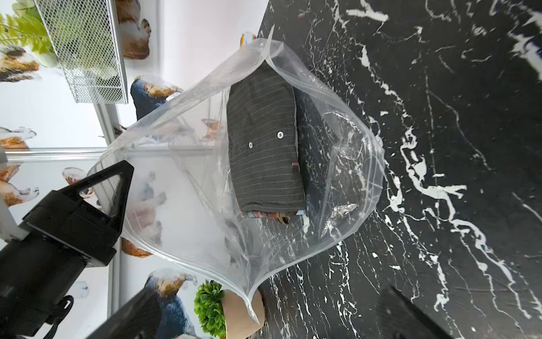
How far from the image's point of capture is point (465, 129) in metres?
0.211

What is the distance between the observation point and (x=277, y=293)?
598 mm

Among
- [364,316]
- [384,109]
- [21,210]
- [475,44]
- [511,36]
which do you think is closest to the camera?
[511,36]

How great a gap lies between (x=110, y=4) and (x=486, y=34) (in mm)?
535

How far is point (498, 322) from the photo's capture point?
200 mm

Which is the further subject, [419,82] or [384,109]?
[384,109]

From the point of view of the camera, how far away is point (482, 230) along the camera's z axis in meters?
0.205

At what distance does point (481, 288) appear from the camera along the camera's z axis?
209 mm

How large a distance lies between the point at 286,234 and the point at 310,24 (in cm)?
39.4

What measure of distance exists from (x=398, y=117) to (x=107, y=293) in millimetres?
894

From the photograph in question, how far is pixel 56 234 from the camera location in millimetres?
172

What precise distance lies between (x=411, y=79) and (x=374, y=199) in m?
0.143

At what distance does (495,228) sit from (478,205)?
0.021m

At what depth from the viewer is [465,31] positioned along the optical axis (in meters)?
0.206

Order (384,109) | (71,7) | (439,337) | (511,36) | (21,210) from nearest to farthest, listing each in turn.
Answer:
(439,337), (511,36), (384,109), (71,7), (21,210)

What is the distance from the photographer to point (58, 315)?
19.5 centimetres

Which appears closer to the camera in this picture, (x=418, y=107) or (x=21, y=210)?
(x=418, y=107)

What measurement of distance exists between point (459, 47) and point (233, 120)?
38.9 cm

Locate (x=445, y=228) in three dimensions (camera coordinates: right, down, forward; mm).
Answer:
(178, 56, 232)

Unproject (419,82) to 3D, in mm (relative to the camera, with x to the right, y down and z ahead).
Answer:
(161, -88, 245)

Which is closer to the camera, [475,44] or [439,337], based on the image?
[439,337]

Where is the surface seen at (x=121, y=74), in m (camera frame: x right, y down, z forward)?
(-0.340, -0.202, 0.510)

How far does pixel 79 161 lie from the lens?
0.852 m
